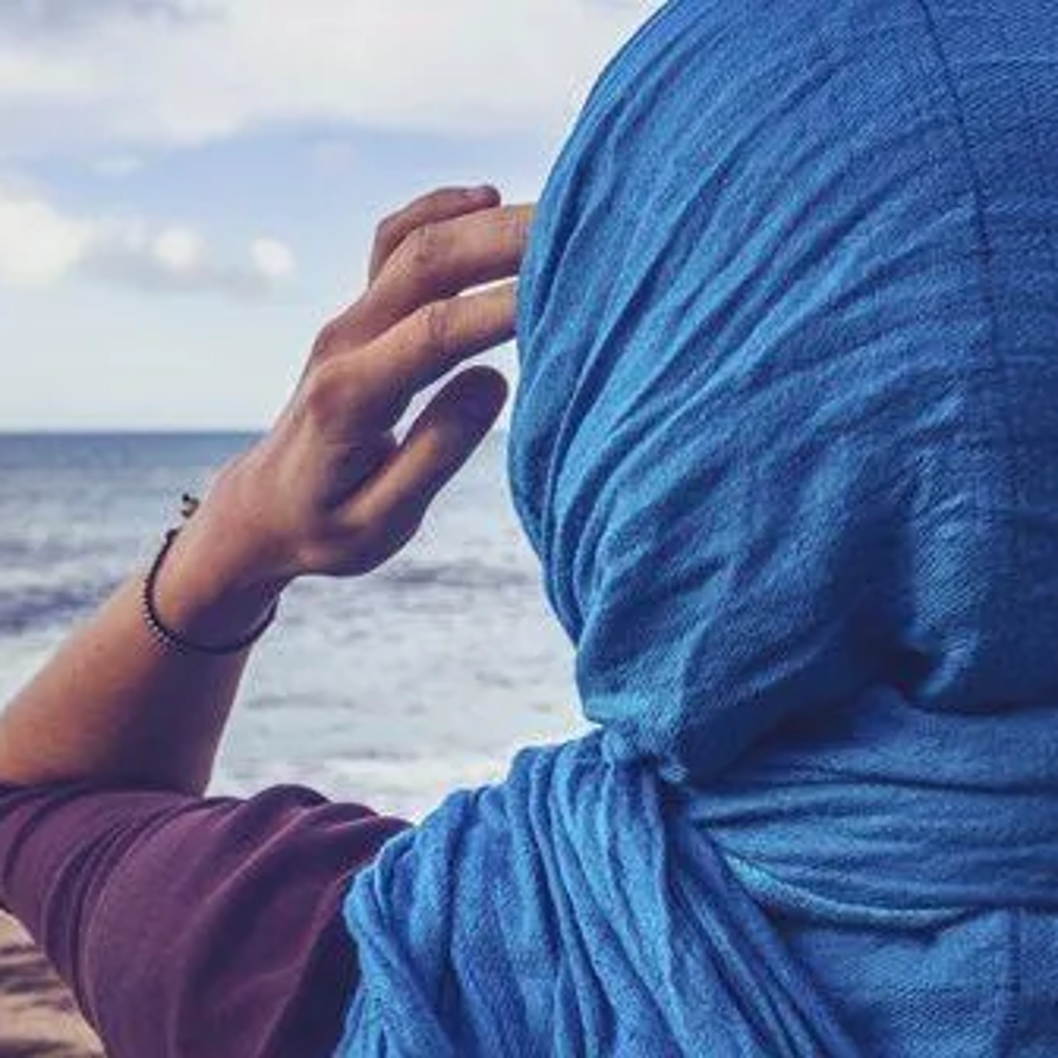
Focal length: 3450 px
1. depth from camera for the surface at <854, 584>
I need it in m.
1.21 m
2. How far from the surface at <854, 584> is the beaded bracelet at <168, 631>? I need it in m.
0.39 m
3. depth of the beaded bracelet at <168, 631>
I need it in m.
1.48 m
